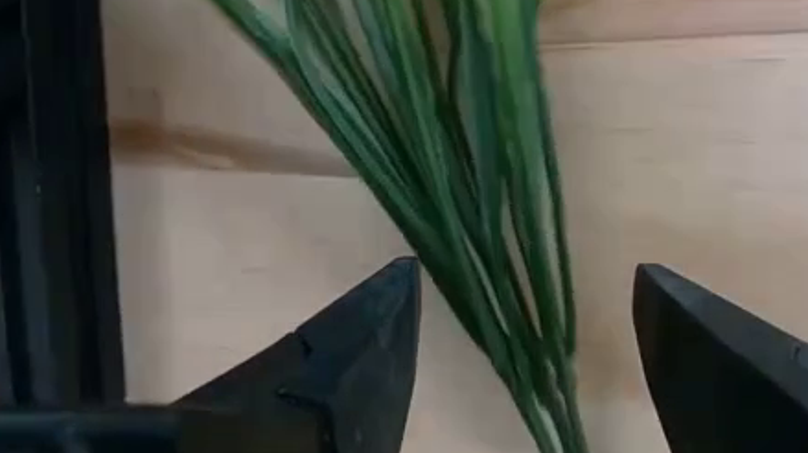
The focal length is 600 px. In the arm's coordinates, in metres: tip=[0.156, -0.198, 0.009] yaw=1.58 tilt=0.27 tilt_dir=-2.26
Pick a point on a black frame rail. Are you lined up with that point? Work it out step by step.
Black frame rail: at (63, 127)
Where the gripper would land: (542, 275)
Error right in the image: about -0.114 m
Error up in the image: about 0.028 m
Image right, in the arm's axes = (cos(yaw), sin(yaw)) = (cos(1.58), sin(1.58)) = (-0.009, 1.000)
Image up, in the arm's axes = (-sin(yaw), cos(yaw)) = (-1.000, -0.009)
Move = error right * image right + error up * image up = -0.114 * (-0.009, 1.000) + 0.028 * (-1.000, -0.009) = (-0.027, -0.114) m
Target = tip + move = (0.156, -0.198) + (-0.027, -0.114) = (0.129, -0.312) m
Length of the move = sqrt((-0.027)^2 + (-0.114)^2) = 0.117 m
Lined up (within 0.02 m)? 0.117 >= 0.02, so no
